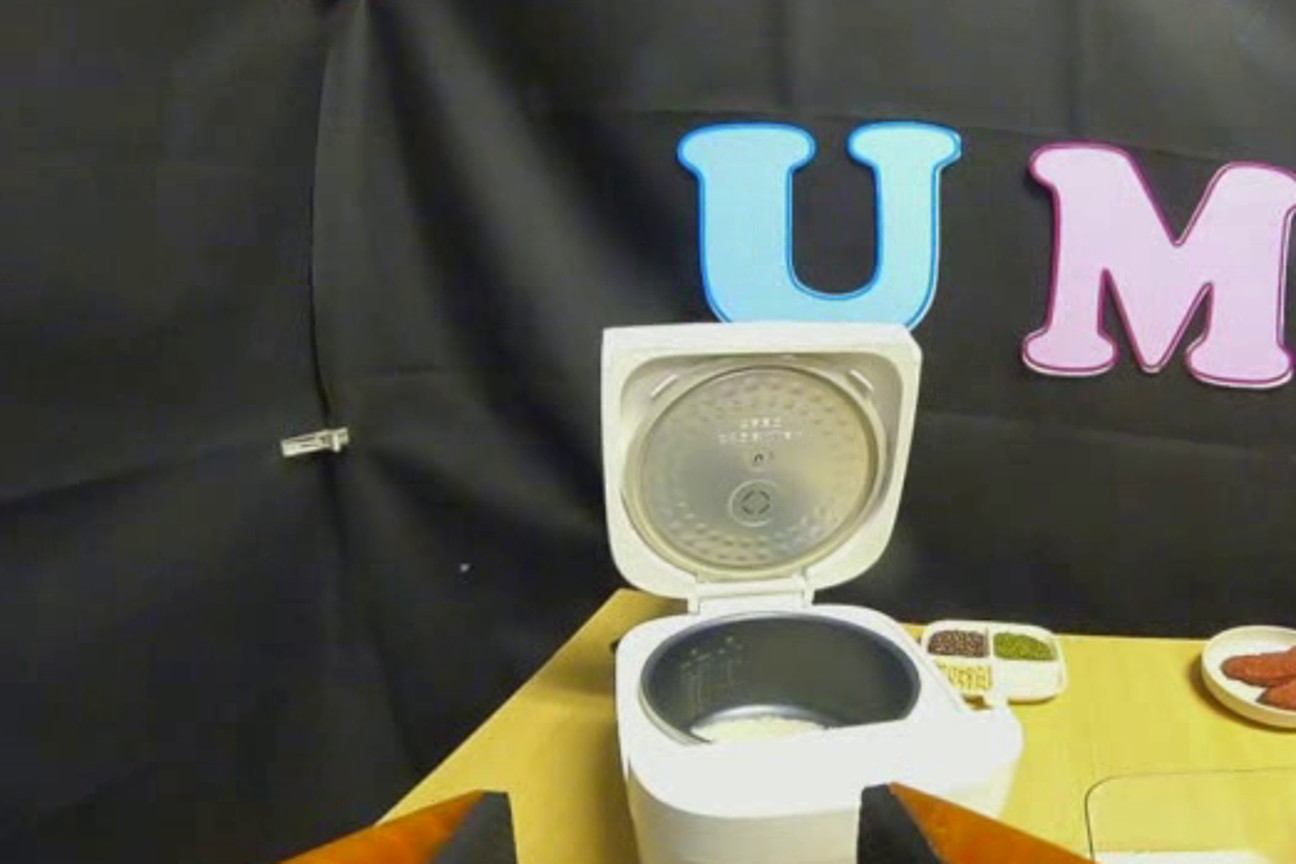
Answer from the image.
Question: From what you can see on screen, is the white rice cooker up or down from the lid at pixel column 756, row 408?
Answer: down

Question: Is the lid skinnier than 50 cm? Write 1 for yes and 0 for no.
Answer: 1

